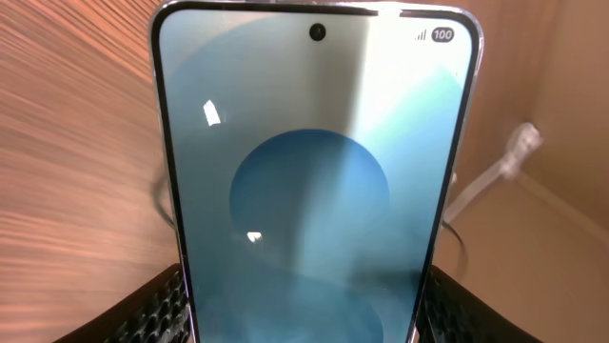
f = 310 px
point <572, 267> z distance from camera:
710 millimetres
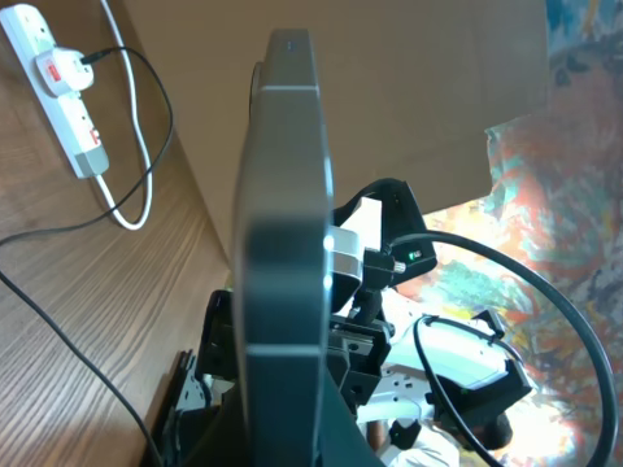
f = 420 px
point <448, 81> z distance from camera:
882 millimetres
